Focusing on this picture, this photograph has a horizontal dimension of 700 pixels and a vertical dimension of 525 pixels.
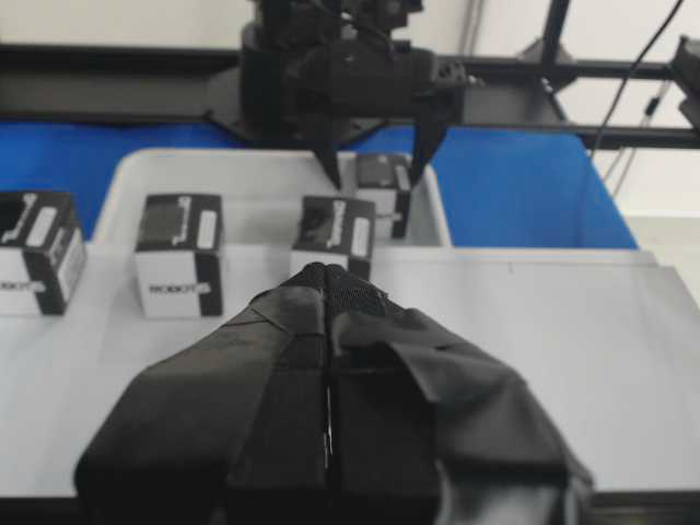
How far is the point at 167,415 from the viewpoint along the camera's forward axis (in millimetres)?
75

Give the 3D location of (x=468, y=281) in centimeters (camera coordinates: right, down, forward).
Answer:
(8.7, 1.6, 46.4)

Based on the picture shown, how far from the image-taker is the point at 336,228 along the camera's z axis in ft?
1.34

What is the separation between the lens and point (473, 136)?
73.2 centimetres

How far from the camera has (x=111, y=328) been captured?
41.9 centimetres

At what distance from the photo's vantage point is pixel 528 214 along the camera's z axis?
2.071 feet

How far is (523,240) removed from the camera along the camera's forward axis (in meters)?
0.60

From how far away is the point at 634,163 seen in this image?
1731 mm

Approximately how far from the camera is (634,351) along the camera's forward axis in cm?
42.4

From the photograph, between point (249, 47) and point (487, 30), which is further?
point (487, 30)

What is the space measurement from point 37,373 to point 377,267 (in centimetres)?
21.9

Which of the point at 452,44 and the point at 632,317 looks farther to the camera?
the point at 452,44

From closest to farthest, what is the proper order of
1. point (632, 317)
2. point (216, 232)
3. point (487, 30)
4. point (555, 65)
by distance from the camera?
point (216, 232), point (632, 317), point (555, 65), point (487, 30)

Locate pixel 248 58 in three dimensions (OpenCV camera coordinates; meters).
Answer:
(-0.088, -0.198, 0.690)

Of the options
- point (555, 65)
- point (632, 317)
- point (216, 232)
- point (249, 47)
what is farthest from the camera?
point (555, 65)

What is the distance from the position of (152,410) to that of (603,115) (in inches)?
71.29

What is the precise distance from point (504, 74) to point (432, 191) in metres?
0.33

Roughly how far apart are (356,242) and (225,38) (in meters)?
1.21

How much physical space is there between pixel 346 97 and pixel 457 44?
3.660 ft

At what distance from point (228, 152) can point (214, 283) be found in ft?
0.82

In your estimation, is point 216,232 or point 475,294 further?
point 475,294

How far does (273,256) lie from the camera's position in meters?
0.47

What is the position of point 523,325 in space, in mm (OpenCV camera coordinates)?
(116, 42, 436)
